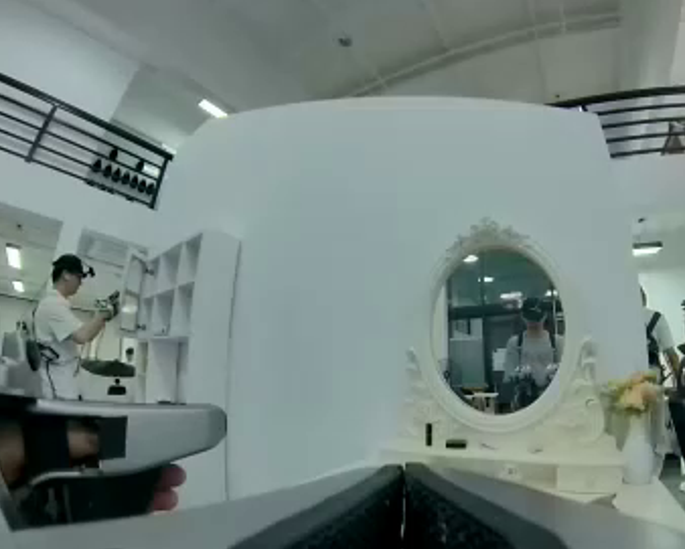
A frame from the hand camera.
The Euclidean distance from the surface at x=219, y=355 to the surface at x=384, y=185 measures 1.33 m.
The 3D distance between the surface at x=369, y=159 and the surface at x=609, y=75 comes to 5.03 m.
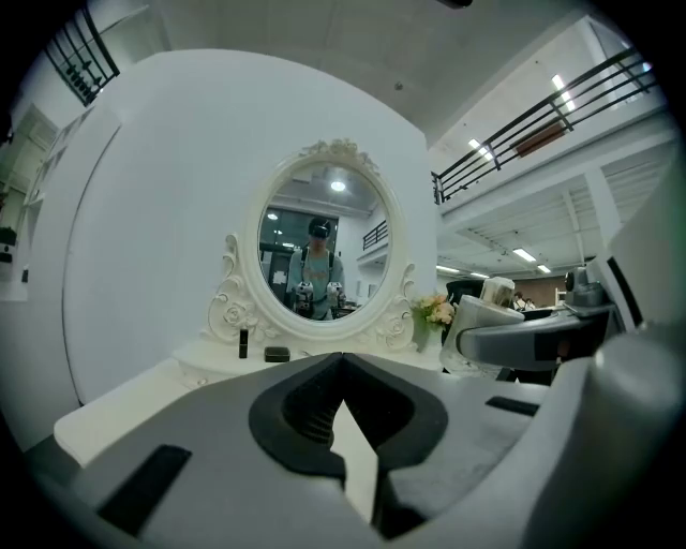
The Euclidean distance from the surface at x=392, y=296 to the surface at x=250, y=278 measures 0.44 m.
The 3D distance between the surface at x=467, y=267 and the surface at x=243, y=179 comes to 5.66 m.
